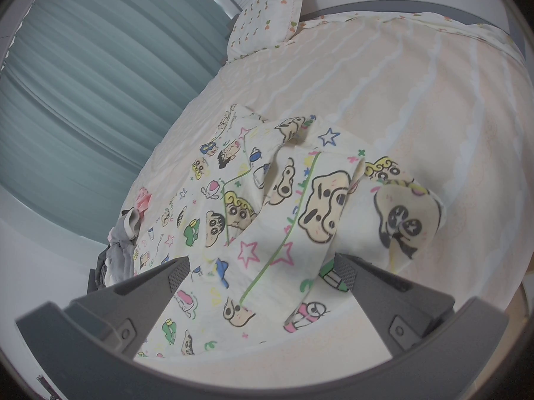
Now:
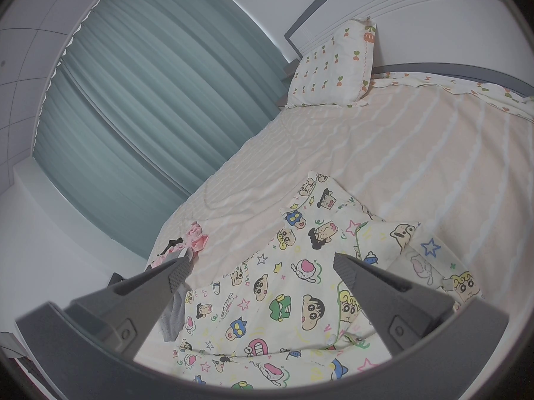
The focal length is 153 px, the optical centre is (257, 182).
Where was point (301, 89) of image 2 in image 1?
[238, 40]
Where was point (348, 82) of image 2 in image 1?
[275, 24]
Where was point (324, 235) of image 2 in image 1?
[229, 154]
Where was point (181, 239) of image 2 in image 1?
[132, 207]
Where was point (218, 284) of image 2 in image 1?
[152, 229]
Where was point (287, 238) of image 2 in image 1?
[201, 167]
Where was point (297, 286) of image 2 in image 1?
[204, 207]
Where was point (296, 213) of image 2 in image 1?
[211, 143]
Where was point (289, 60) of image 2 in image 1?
[231, 16]
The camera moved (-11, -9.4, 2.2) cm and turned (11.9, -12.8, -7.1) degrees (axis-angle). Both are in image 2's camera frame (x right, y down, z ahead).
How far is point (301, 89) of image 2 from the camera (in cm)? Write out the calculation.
Same point in image 1: (238, 40)
Lens distortion: too large to triangulate
Depth by eye ≈ 78.8 cm
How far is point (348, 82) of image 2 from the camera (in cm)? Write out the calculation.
Same point in image 1: (275, 24)
Lens distortion: too large to triangulate
Depth by eye ≈ 46.2 cm
